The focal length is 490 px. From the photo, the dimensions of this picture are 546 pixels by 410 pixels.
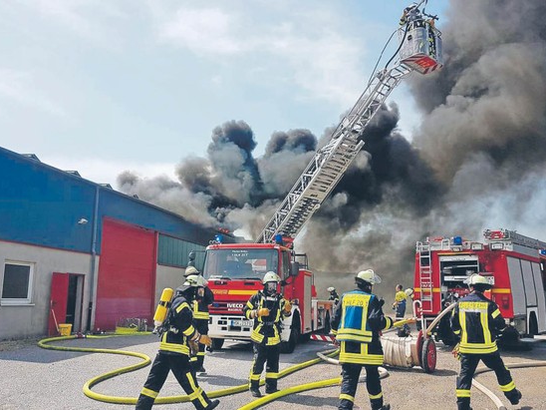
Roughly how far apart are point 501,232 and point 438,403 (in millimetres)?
5606

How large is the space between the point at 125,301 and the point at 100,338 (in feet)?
12.0

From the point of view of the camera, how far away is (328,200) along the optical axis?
2199 cm

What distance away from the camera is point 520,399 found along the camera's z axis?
5.94 metres

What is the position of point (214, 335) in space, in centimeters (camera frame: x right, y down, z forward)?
(-112, 251, 937)

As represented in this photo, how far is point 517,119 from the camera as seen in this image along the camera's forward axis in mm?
17632

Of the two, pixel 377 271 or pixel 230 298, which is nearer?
pixel 230 298

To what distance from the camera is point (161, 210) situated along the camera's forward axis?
18.5m

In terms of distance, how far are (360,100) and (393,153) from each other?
8451mm

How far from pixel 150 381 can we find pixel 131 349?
6110mm

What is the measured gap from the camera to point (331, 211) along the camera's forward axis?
2250 cm

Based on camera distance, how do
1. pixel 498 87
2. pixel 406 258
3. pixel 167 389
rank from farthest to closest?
pixel 406 258
pixel 498 87
pixel 167 389

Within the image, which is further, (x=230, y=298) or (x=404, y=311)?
(x=404, y=311)

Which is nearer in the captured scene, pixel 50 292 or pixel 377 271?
pixel 50 292

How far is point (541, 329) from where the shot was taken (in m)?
10.9

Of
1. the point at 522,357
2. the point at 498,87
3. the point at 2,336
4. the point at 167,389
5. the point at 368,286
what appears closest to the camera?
the point at 368,286

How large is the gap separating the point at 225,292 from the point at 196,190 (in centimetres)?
1680

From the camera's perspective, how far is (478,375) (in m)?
7.18

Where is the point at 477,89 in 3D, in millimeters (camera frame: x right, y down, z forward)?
(8249, -4655, 19340)

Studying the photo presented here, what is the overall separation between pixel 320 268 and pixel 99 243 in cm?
1495

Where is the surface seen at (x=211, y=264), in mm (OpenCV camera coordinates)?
(-1256, 1228, 10005)

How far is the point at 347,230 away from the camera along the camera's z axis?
23.2 metres

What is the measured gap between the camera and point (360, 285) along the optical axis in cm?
514
